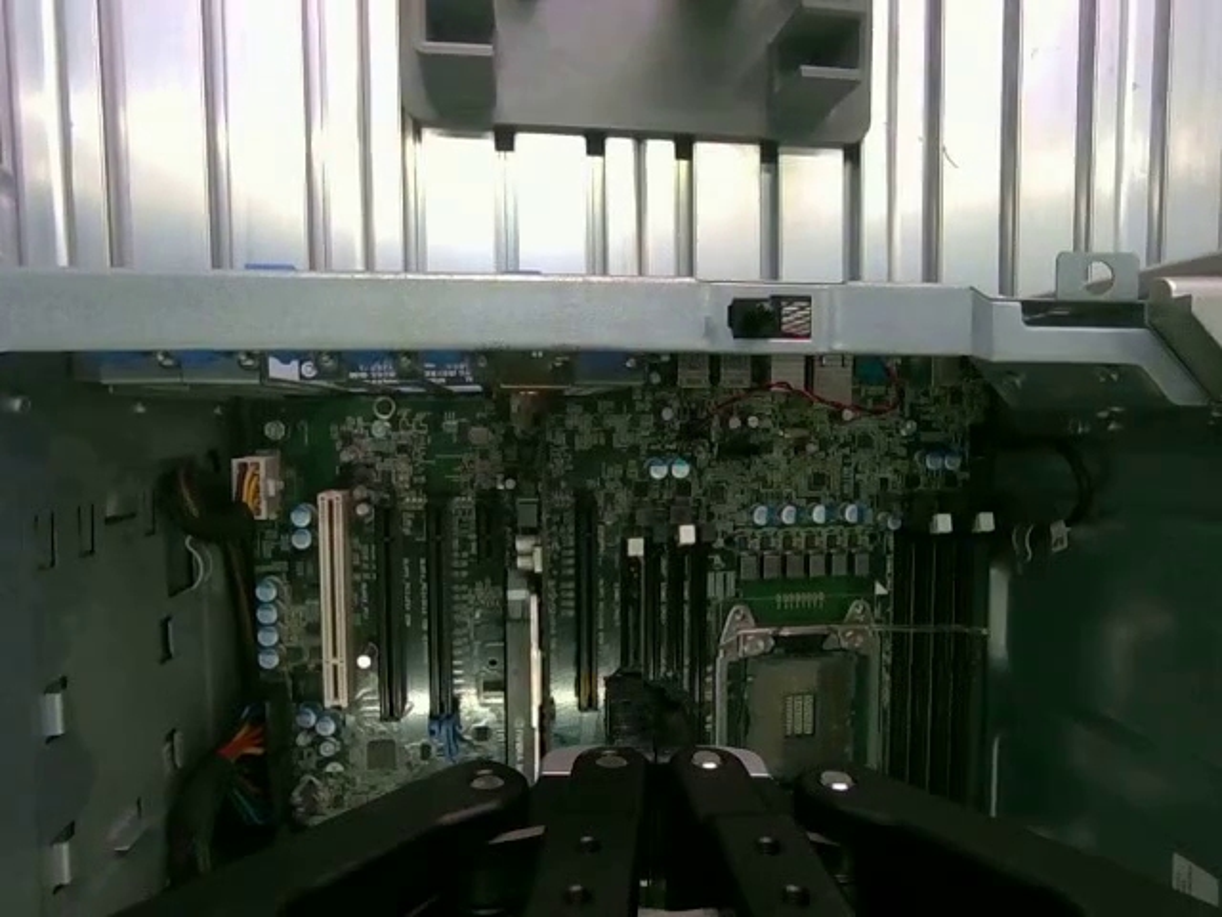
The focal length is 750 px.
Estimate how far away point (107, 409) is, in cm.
21.0
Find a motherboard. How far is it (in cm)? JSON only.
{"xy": [524, 562], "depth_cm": 26.0}
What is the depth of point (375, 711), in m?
0.312
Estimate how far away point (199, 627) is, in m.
0.271
